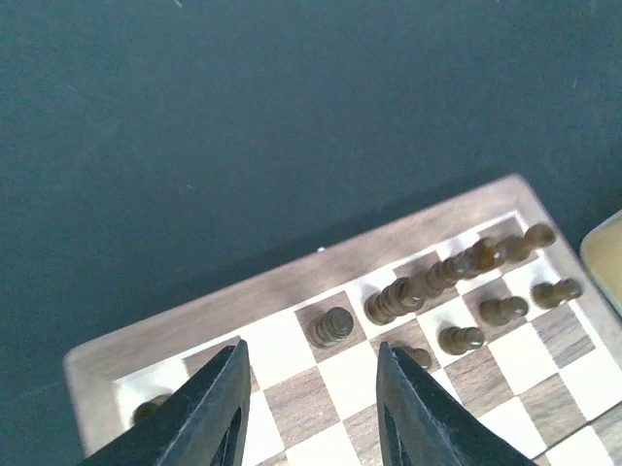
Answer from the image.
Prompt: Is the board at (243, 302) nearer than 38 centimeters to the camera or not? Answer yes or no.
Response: Yes

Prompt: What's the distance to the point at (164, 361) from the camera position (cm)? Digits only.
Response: 18.8

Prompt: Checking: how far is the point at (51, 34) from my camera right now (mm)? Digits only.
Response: 275

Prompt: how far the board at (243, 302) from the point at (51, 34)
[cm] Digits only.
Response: 25.0

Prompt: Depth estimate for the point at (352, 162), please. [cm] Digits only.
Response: 26.8

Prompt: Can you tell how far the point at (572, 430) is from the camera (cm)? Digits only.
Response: 20.0

